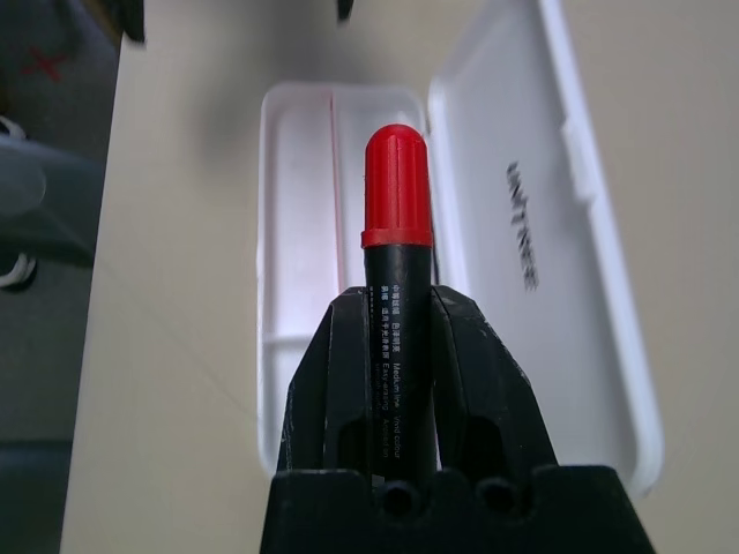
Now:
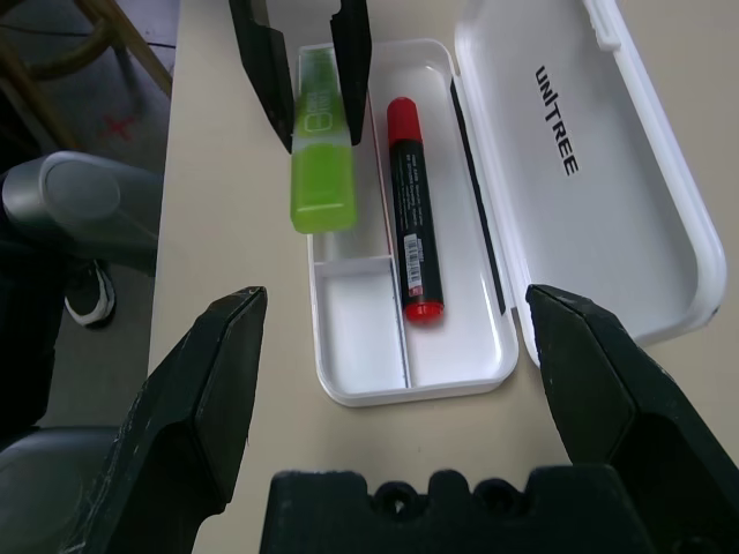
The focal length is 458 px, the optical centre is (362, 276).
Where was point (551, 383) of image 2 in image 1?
on the gripper
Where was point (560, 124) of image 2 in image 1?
[526, 230]
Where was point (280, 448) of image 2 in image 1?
[215, 529]
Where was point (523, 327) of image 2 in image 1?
hidden
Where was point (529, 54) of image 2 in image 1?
[503, 145]
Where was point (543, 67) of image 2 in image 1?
[516, 163]
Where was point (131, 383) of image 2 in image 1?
[51, 353]
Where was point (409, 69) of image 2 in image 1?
[378, 115]
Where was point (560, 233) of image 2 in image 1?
[512, 341]
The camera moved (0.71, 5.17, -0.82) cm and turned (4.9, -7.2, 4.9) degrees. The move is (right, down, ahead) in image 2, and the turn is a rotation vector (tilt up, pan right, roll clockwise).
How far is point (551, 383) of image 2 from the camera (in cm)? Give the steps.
Match in image 1: it moves with the camera, so can't triangulate
Depth ≈ 10.6 cm
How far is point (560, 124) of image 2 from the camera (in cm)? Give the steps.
Match in image 1: (526, 230)
Lens distortion: small
Without the rotation = (526, 230) rotated by (-4.9, 7.2, -4.9) degrees = (590, 251)
Disparity in y = 251 − 124 = 127 px
Pixels from centre = 251 − 276 = -25 px
Depth = (focal length × move down − pixels from centre × move ahead) ÷ disparity = (458 × 5.17 − (-25) × (-0.82)) ÷ 127 = (2367.86 − 20.5) ÷ 127 = 2347.36 ÷ 127 = 18.5 cm
